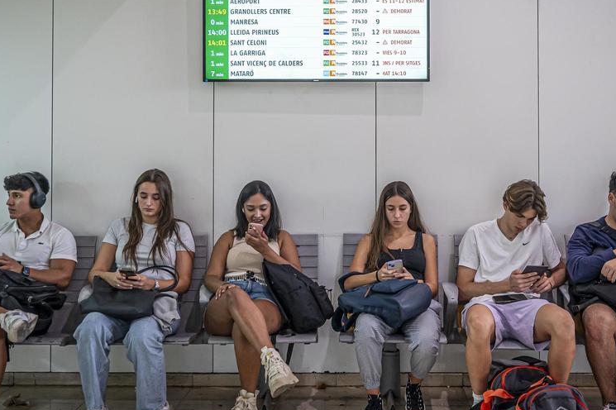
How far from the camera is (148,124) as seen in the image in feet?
15.0

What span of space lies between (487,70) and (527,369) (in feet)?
6.51

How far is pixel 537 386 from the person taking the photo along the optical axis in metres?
3.39

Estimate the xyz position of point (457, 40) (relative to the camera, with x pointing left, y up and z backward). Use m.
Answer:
(-1.00, 1.09, -4.46)

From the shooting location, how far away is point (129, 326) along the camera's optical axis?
12.6ft

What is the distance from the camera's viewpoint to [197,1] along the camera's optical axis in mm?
4510

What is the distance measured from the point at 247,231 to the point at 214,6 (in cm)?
154

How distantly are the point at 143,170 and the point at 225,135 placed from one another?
1.99 feet

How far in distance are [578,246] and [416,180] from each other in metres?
1.11

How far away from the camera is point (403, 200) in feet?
13.6

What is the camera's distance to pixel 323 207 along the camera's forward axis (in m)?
4.52

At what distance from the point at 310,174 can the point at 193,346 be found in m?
1.40

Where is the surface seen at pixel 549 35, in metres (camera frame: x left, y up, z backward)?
(-1.60, 1.13, -4.43)

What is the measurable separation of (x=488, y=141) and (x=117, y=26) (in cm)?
260

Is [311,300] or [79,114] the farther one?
[79,114]

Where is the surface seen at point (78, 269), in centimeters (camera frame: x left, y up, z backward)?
(150, -42, -444)

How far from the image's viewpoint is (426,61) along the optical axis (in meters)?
4.38

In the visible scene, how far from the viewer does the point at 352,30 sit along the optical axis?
4405 millimetres

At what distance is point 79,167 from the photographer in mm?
4595

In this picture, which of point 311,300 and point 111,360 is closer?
point 311,300
